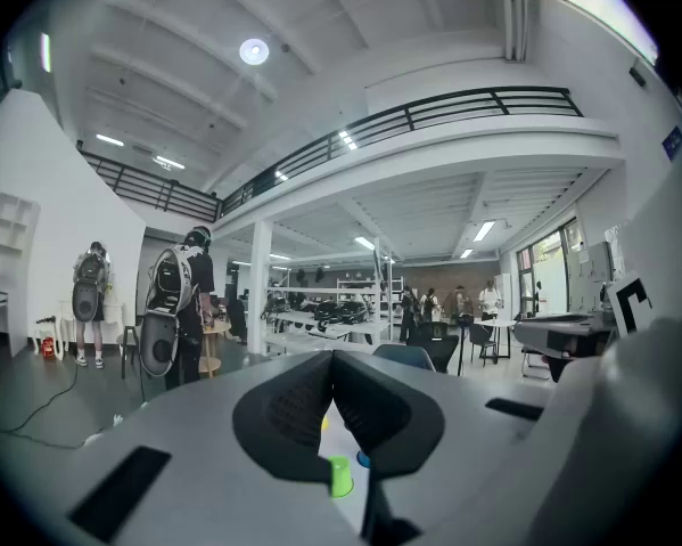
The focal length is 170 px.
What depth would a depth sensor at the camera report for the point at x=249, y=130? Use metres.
3.78 m, roughly.
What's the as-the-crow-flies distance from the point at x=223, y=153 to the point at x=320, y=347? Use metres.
Approximately 6.70 m.
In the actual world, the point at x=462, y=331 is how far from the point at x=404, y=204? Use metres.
About 2.23 m.
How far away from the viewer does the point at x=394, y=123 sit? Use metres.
2.01 m from the camera.
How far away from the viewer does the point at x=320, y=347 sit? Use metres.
I'd say 2.40 m.
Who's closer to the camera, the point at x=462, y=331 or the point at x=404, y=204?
Looks like the point at x=462, y=331.
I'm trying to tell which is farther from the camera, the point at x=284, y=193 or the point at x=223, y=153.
My answer is the point at x=223, y=153.
